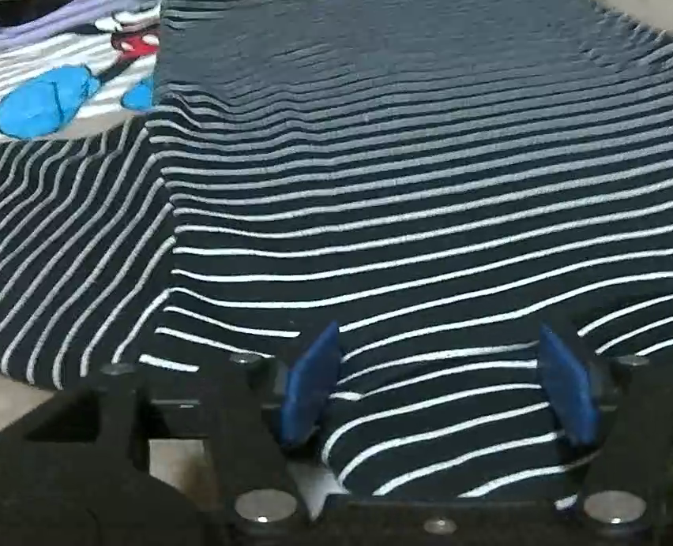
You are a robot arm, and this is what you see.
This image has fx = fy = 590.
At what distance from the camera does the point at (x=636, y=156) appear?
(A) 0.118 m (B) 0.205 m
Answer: B
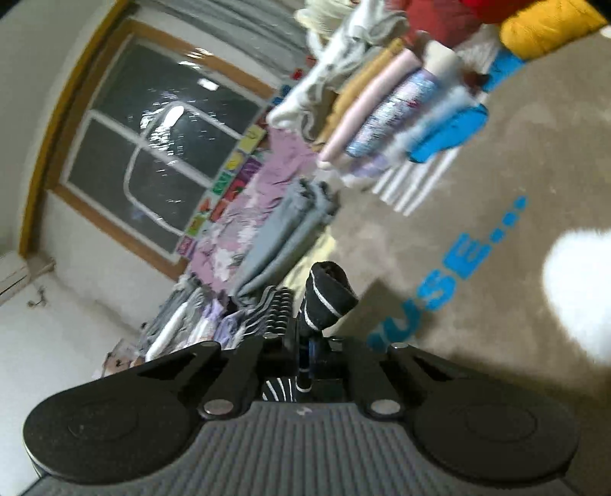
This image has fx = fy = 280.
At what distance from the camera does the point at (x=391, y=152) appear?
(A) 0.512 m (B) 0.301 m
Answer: B
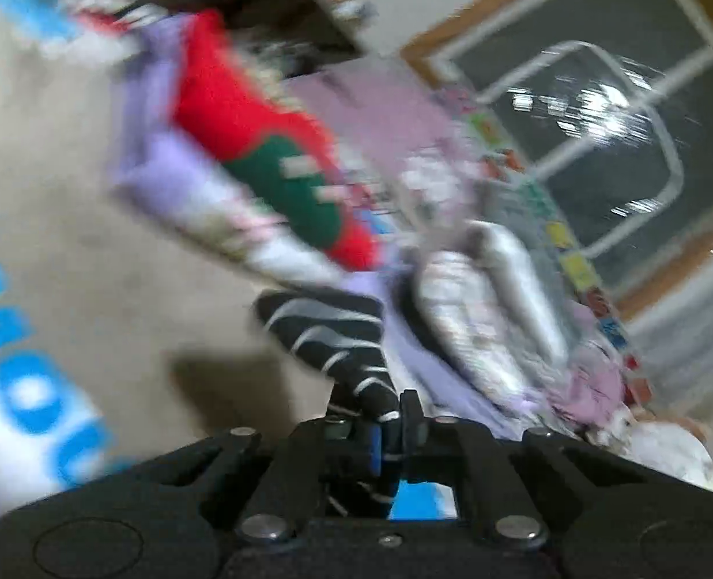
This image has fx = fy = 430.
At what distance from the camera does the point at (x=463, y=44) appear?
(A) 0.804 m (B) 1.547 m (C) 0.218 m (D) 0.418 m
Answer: B
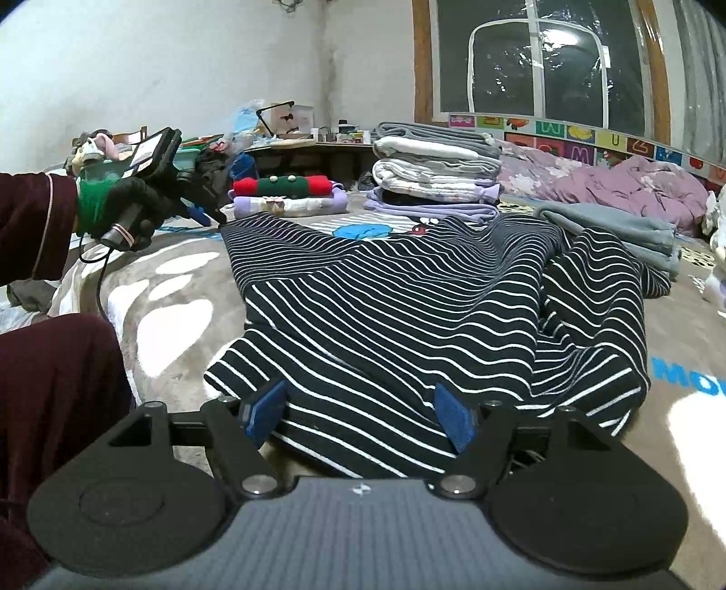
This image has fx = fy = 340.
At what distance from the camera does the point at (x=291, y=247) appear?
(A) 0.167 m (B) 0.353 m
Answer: B
